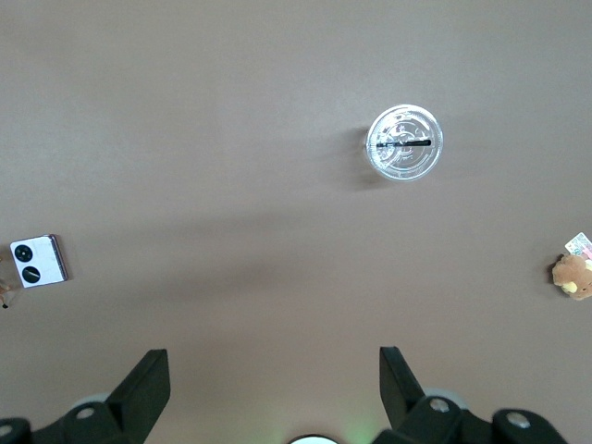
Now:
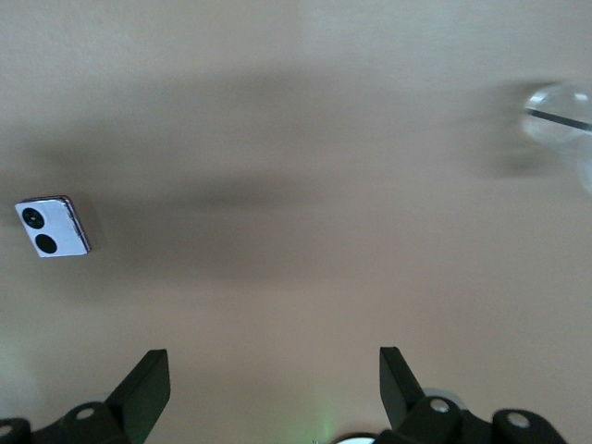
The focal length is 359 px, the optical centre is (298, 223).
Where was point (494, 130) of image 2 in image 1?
[348, 160]
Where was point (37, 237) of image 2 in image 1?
[24, 269]
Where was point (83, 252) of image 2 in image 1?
[61, 279]
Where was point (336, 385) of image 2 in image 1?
[276, 384]
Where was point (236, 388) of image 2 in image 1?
[190, 402]
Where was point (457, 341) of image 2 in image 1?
[363, 325]
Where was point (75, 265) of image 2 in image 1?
[53, 294]
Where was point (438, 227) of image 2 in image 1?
[328, 230]
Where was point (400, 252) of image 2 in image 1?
[305, 253]
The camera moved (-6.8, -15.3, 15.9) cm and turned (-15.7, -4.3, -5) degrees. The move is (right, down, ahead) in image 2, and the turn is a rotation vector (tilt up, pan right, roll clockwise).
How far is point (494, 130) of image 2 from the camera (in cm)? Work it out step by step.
Same point in image 1: (348, 160)
Lens distortion: small
With the camera's turn undone = (348, 160) rotated by (15.7, 4.3, 5) degrees = (392, 55)
Parallax in x = 392 - 494 = -102 px
Pixels from centre = 392 - 298 = 94 px
Depth = (focal length × move right - pixels from centre × move ahead) / parallax = (359 × (-6.8) - 94 × 15.9) / (-102) = (-2441.2 - 1494.6) / (-102) = -3935.8 / (-102) = 38.6 cm
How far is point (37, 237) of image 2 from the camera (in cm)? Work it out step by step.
Same point in image 1: (24, 269)
Lens distortion: small
With the camera's turn undone = (24, 269) rotated by (15.7, 4.3, 5) degrees = (63, 148)
Parallax in y = 148 - 237 = -89 px
Pixels from centre = 148 - 223 = -75 px
Depth = (focal length × move down - pixels from centre × move ahead) / parallax = (359 × (-15.3) - (-75) × 15.9) / (-89) = (-5492.7 - (-1192.5)) / (-89) = -4300.2 / (-89) = 48.3 cm
